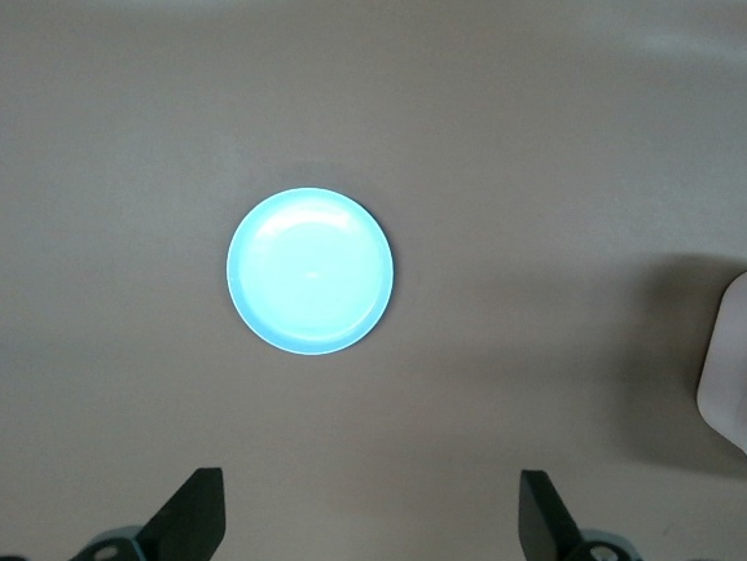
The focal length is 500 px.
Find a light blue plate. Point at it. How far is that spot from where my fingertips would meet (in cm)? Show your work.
Where the fingertips would meet: pixel (371, 498), depth ≈ 16.4 cm
Light blue plate: pixel (311, 261), depth ≈ 56.7 cm
Forward = object depth − fingertip depth = 56.7 − 16.4 = 40.3 cm
Right of the fingertips ≈ -9.3 cm
Down from the fingertips ≈ -11.6 cm
Total distance = √(forward² + right² + down²) = √(40.3² + (-9.3)² + (-11.6)²) = 43.0 cm
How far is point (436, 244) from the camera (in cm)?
57.1
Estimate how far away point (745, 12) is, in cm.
53.5
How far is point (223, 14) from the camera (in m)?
0.54
